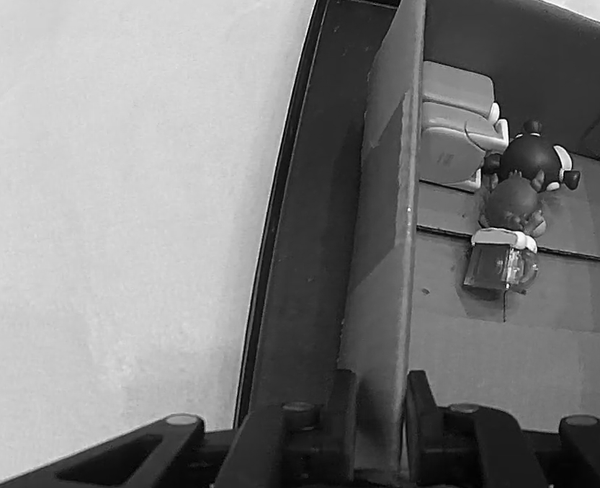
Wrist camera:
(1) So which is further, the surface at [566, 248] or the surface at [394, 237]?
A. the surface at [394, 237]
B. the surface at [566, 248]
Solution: B.
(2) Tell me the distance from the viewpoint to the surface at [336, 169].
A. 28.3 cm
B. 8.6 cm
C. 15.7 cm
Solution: A.
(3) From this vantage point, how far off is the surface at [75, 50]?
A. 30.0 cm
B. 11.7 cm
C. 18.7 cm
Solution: A.
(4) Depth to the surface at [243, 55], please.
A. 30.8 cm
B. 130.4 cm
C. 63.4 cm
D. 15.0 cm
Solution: A.
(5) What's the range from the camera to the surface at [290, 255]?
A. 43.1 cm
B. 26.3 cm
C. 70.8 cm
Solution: B.
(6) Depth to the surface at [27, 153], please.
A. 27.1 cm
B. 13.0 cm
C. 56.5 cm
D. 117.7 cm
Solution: A.
